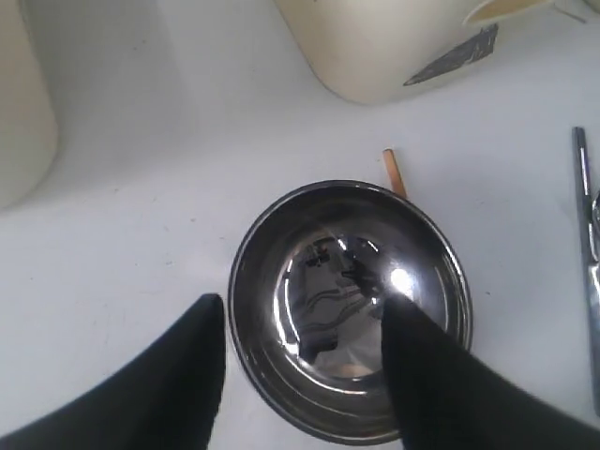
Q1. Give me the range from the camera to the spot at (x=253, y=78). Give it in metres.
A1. ~0.320 metres.

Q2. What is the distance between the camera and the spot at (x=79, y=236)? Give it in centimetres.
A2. ~25.7 centimetres.

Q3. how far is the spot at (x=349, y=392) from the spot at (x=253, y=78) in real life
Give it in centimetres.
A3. ~21.0 centimetres.

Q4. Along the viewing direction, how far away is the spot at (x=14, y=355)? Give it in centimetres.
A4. ~23.0 centimetres.

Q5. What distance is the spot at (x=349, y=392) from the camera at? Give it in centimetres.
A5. ~22.3 centimetres.

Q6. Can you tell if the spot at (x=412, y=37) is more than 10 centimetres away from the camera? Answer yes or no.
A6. Yes.

